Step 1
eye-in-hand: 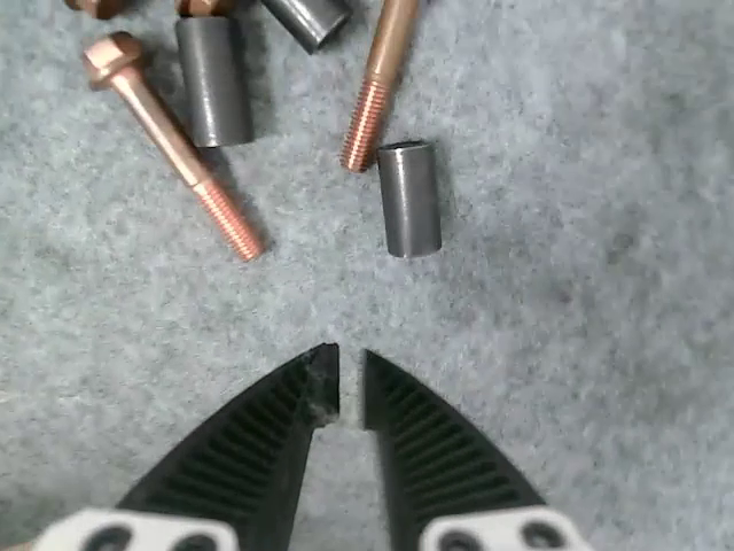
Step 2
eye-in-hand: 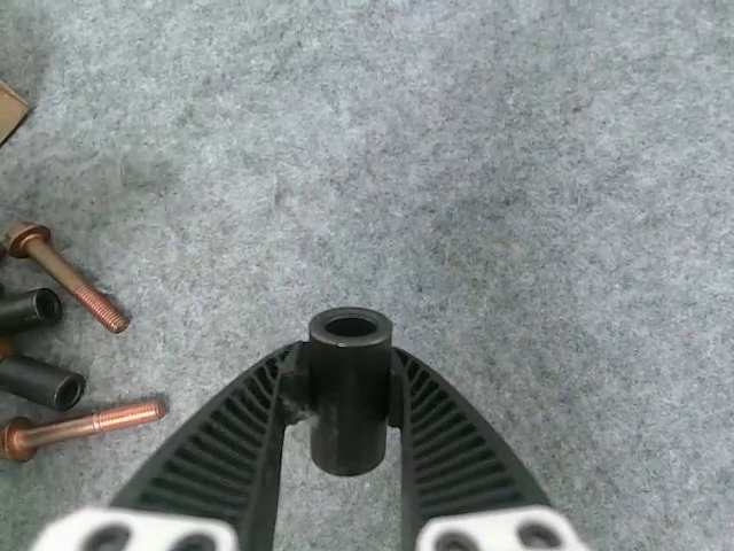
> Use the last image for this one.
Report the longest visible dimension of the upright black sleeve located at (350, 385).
4.2 centimetres
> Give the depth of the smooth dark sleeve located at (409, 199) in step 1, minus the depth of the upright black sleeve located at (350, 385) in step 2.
3.9 centimetres
